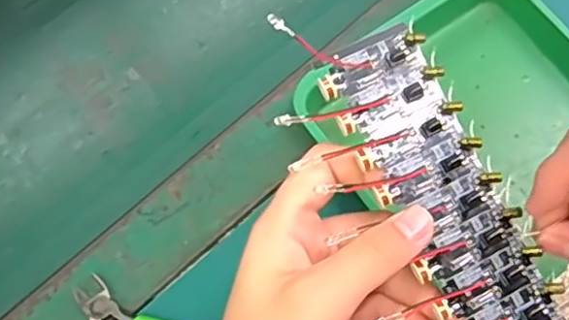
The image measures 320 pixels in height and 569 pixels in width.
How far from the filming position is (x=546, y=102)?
1.249 ft

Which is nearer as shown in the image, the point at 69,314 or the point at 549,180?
the point at 549,180

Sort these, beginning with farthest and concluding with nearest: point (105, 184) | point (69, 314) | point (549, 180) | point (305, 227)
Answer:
point (105, 184) → point (69, 314) → point (305, 227) → point (549, 180)

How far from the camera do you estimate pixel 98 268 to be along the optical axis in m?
0.369

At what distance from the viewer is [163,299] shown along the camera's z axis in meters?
0.362

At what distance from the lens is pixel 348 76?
250 mm

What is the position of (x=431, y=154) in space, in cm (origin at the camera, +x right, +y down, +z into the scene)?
(5.7, -0.2, 24.4)

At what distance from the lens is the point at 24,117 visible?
0.426 meters

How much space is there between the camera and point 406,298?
0.816 feet

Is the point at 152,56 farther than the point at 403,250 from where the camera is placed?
Yes

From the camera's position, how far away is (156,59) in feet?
1.410

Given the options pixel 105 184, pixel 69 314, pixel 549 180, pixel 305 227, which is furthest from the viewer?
pixel 105 184

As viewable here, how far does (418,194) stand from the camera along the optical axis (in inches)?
9.50

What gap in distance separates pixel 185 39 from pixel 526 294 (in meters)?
0.287

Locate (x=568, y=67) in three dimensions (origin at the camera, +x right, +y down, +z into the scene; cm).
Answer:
(17.4, -5.7, 37.8)

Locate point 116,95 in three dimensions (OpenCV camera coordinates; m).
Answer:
(-0.107, -0.042, 0.422)

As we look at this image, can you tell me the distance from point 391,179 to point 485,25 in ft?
0.672

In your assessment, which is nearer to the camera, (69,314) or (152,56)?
(69,314)

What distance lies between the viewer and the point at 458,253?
0.236 meters

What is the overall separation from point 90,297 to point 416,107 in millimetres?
215

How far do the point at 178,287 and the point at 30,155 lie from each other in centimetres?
13.3

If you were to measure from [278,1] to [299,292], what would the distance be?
0.274 meters

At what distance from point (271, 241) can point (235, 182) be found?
0.506 feet
